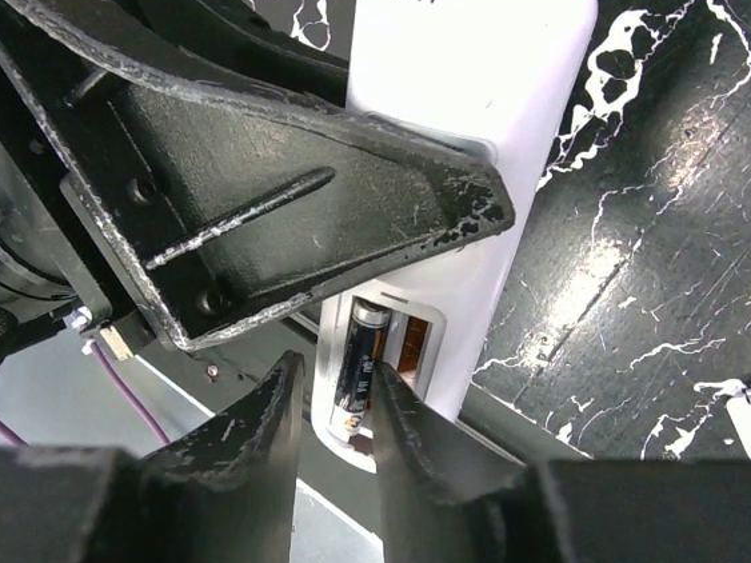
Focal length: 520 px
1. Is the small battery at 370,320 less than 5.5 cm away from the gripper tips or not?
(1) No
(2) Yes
2
